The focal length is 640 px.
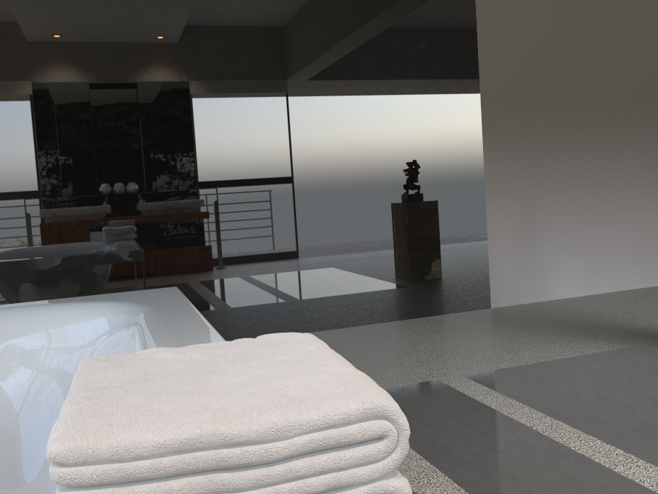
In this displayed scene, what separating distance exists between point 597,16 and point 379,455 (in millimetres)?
4564

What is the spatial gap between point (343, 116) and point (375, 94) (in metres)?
0.25

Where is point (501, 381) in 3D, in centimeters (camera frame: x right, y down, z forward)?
(71, 55, 266)

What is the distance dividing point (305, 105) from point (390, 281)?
119 centimetres

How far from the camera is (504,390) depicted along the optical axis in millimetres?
2545

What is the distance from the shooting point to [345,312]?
389 centimetres

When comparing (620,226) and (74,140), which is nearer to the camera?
(74,140)

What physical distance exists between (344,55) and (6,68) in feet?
6.05

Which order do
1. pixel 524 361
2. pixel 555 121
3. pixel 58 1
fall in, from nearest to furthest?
pixel 524 361
pixel 58 1
pixel 555 121

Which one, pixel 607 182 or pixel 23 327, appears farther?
pixel 607 182

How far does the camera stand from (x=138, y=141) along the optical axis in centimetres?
344

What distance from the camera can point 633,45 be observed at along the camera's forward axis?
449 centimetres

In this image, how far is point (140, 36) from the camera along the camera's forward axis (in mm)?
3412

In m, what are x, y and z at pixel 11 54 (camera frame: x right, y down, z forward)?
(-1.62, -0.98, 3.21)

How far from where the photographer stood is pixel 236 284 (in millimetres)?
3660

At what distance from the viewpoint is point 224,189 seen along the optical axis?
3.61m

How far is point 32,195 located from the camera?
328 cm

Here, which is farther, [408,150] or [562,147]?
[562,147]

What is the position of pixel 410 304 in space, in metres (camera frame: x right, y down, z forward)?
(0.51, 0.36, 4.03)

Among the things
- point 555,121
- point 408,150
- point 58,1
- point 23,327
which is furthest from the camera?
point 555,121

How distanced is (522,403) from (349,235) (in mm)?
1724

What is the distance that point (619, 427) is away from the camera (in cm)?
211

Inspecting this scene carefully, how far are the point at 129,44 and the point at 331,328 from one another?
77.5 inches
